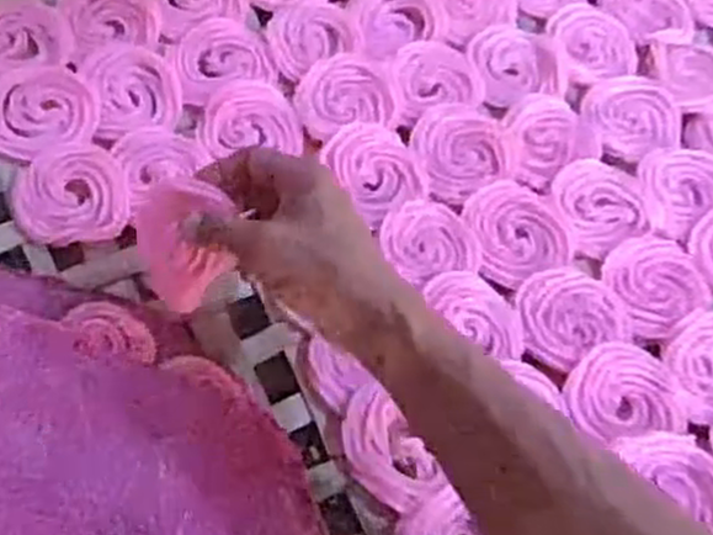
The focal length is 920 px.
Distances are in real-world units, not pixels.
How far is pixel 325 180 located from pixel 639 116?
0.32 metres

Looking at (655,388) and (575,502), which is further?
(655,388)

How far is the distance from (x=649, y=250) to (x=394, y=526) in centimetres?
27.2

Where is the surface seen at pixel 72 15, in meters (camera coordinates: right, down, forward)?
(-0.200, -0.178, 0.621)

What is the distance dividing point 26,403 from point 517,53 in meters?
0.44

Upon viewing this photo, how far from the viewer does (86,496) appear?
1.587 ft

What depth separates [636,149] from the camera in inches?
27.61

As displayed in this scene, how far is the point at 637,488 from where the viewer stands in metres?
0.43

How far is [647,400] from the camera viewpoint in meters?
0.61

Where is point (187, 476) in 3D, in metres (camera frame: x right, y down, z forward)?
(-0.094, 0.116, 0.502)

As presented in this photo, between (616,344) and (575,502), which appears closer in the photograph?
(575,502)

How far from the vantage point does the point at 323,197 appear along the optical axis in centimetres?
48.6

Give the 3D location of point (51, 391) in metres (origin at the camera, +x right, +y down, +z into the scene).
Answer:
(-0.174, 0.071, 0.504)

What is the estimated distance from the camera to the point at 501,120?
2.256 feet

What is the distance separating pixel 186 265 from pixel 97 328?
2.67 inches

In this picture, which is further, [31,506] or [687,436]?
[687,436]

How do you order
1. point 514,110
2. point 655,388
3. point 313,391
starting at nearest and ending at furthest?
point 313,391, point 655,388, point 514,110

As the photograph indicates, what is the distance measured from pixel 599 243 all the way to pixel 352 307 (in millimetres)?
257

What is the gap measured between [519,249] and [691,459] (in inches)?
6.34

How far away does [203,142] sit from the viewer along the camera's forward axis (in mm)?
612

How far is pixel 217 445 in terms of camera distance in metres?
0.51

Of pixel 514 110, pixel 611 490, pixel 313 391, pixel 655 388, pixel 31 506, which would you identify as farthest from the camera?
pixel 514 110

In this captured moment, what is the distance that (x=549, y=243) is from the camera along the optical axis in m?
0.65
